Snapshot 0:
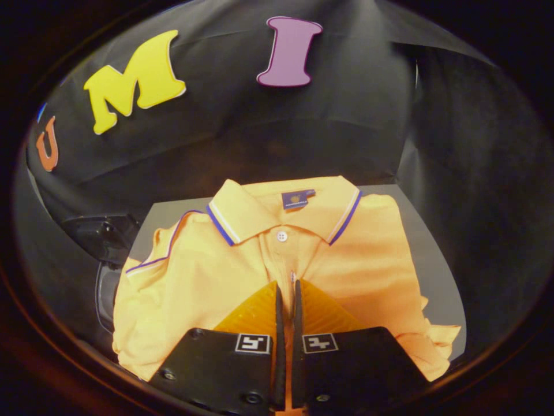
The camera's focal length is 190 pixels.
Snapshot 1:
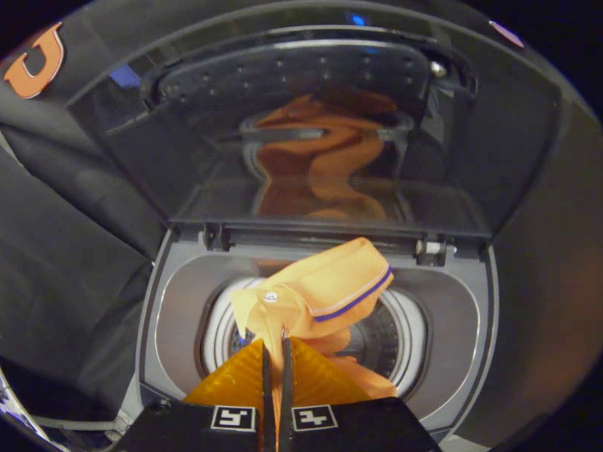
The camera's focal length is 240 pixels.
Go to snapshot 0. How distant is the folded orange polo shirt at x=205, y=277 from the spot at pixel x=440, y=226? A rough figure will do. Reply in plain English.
About 0.56 metres apart.
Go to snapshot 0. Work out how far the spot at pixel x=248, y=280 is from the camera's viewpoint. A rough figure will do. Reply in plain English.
The spot at pixel x=248, y=280 sits about 0.14 metres away.
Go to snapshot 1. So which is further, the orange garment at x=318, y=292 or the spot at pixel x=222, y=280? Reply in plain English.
The spot at pixel x=222, y=280 lies farther out.
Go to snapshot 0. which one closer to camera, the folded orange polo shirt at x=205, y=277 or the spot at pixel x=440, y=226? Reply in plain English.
Going with the folded orange polo shirt at x=205, y=277.
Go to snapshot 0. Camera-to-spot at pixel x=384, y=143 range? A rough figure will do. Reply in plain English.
The camera is 0.46 metres from the spot at pixel x=384, y=143.
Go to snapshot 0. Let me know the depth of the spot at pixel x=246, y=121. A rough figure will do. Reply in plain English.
Estimated at 0.50 metres.
